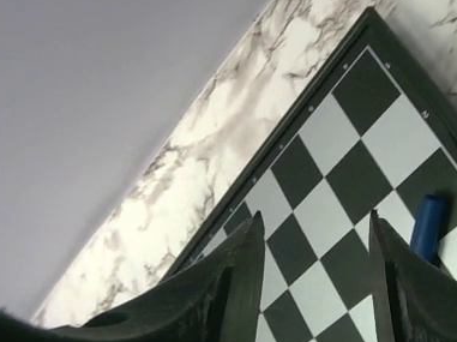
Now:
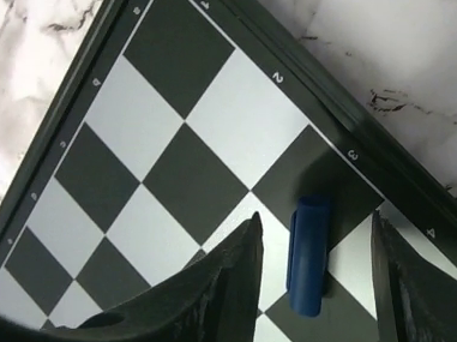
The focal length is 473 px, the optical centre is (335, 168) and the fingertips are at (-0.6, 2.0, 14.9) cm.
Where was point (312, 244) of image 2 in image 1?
[428, 232]
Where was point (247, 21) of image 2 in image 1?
[412, 78]
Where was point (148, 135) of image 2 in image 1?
[335, 145]
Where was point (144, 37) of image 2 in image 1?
[346, 83]
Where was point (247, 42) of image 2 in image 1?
[410, 91]
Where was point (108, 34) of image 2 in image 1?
[324, 80]
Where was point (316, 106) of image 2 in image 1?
[447, 136]
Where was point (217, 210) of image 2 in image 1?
[370, 201]
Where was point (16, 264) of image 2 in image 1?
[230, 227]
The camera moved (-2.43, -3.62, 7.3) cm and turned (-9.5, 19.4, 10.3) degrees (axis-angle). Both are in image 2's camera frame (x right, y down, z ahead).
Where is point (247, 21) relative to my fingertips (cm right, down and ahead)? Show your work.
Same point in image 1: (412, 78)
Lens distortion: small
With the camera's turn undone = (412, 78) rotated by (9.5, -19.4, -10.3) degrees = (225, -7)
Disparity in y = -7 − 21 = -28 px
Pixels from centre = -7 − 168 = -175 px
Depth = (focal length × move down − pixels from centre × move ahead) / disparity = (473 × (-3.62) − (-175) × 7.3) / (-28) = (-1712.26 − (-1277.5)) / (-28) = -434.76 / (-28) = 15.5 cm
Right of the camera = (x − centre x) × depth / focal length = (247 − 335) × 15.5 / 473 = -2.9 cm
Down from the camera = (y − centre y) × depth / focal length = (21 − 168) × 15.5 / 473 = -4.8 cm
Offset = (right, down, depth) − fingertips = (-2.9, -4.8, 15.5) − (-0.6, 2.0, 14.9) = (-2.3, -6.8, 0.6) cm
Between the fingers? no
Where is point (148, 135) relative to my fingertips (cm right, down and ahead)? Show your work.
Same point in image 1: (335, 145)
Lens distortion: small
With the camera's turn undone = (335, 145) rotated by (9.5, -19.4, -10.3) degrees = (155, 76)
Disparity in y = 76 − 135 = -59 px
Pixels from centre = 76 − 168 = -92 px
Depth = (focal length × move down − pixels from centre × move ahead) / disparity = (473 × (-3.62) − (-92) × 7.3) / (-59) = (-1712.26 − (-671.6)) / (-59) = -1040.66 / (-59) = 17.6 cm
Right of the camera = (x − centre x) × depth / focal length = (148 − 335) × 17.6 / 473 = -7.0 cm
Down from the camera = (y − centre y) × depth / focal length = (135 − 168) × 17.6 / 473 = -1.2 cm
Offset = (right, down, depth) − fingertips = (-7.0, -1.2, 17.6) − (-0.6, 2.0, 14.9) = (-6.4, -3.2, 2.7) cm
Between the fingers? no
